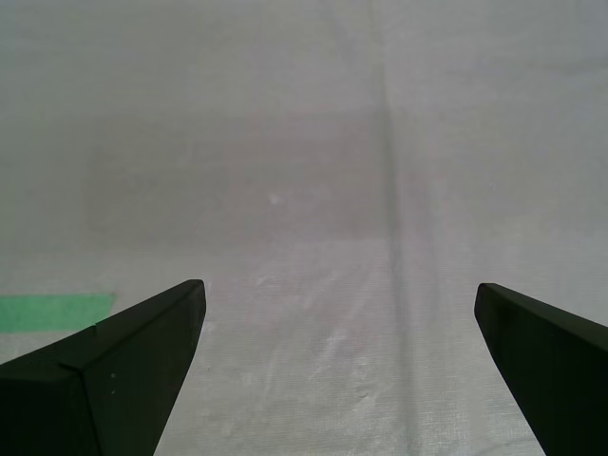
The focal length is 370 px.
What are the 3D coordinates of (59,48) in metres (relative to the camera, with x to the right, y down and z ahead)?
(-0.152, -0.110, 0.219)

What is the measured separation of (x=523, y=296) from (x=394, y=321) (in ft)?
0.40

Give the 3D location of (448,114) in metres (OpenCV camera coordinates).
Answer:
(0.089, -0.075, 0.236)

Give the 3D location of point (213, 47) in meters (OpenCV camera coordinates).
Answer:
(-0.061, -0.115, 0.229)

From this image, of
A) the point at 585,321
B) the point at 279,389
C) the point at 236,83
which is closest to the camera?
the point at 585,321

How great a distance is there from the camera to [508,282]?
221 mm

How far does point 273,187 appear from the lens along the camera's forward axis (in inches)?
8.57

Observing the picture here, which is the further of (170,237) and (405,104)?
(405,104)

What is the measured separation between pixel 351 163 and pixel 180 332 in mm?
161

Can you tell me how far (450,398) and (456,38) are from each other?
22.9cm

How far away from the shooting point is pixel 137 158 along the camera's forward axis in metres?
0.21

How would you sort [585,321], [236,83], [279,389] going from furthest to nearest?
1. [236,83]
2. [279,389]
3. [585,321]

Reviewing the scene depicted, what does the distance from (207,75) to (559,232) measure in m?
0.24

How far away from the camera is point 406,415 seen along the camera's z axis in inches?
7.96

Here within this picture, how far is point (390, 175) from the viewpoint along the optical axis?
225mm

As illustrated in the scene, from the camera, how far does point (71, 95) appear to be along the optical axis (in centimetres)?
21.6

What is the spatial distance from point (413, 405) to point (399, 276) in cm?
7.1

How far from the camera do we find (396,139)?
0.23 meters

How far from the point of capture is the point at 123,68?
0.22 meters

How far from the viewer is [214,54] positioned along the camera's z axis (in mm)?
228

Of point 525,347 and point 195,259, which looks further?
point 195,259

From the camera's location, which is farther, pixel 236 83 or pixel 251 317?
pixel 236 83

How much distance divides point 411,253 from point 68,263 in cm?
19.4
